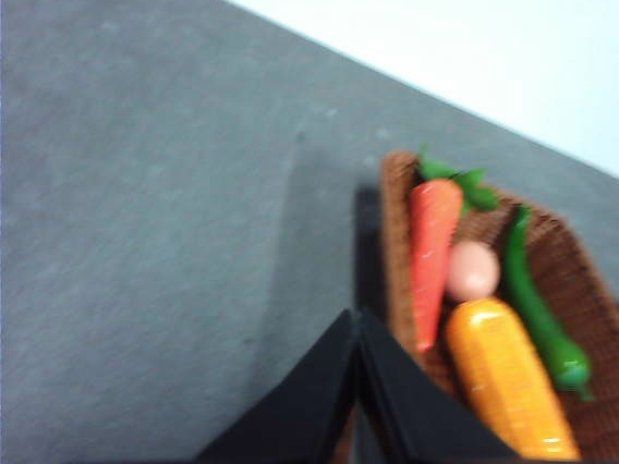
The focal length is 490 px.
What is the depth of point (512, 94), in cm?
78.0
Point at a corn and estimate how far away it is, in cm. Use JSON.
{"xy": [507, 378], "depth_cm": 28.7}
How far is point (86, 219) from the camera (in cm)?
31.3
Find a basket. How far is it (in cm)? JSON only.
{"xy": [605, 367], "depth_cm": 35.1}
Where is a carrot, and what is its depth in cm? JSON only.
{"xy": [433, 247], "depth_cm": 36.0}
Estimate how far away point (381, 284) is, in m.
0.385
